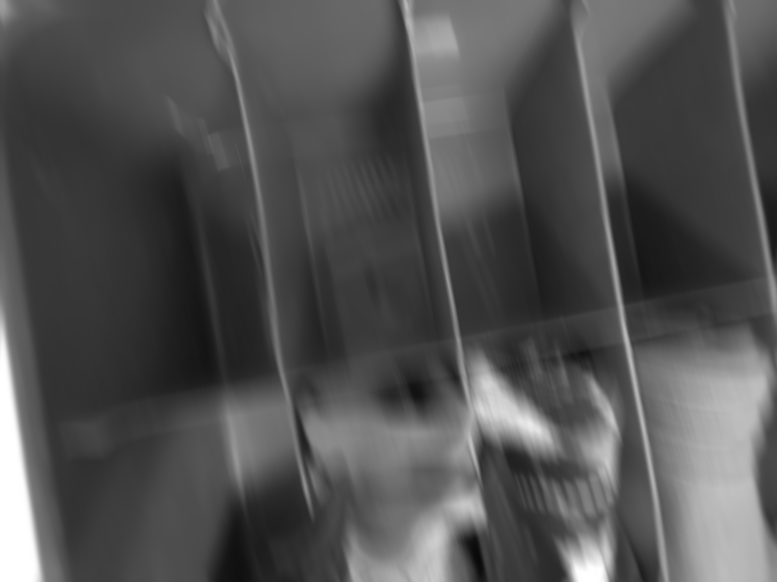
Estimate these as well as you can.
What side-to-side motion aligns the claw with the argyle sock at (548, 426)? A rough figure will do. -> 4 centimetres right
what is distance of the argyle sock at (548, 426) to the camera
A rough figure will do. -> 10 centimetres
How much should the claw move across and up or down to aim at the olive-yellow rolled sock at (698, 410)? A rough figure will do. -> 9 centimetres right, 1 centimetre up
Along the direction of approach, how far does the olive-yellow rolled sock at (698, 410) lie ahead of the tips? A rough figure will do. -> 2 centimetres
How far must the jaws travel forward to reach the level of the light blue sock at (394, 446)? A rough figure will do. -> 1 centimetre
